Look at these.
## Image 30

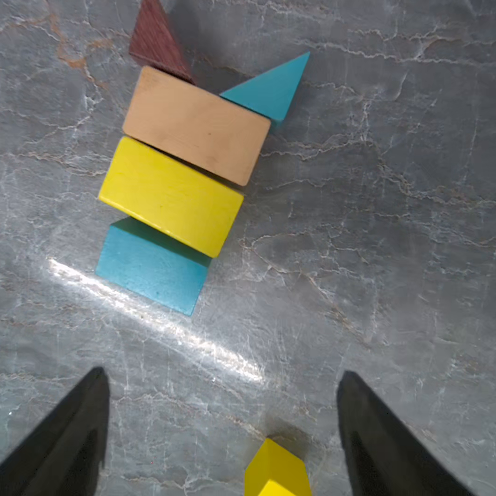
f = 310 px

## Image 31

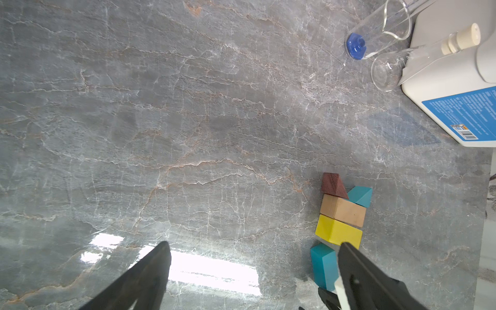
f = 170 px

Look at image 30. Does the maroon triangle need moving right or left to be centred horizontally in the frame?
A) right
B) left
A
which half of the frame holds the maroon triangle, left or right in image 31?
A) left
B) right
B
